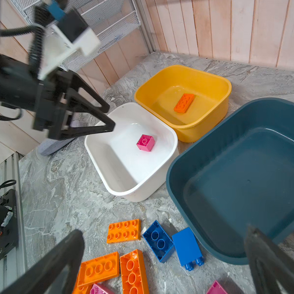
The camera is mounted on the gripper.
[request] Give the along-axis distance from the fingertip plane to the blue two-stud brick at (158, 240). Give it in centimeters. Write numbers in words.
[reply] Eleven centimetres.
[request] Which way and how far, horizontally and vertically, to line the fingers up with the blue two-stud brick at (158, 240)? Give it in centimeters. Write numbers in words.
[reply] Zero centimetres left / sixteen centimetres down.
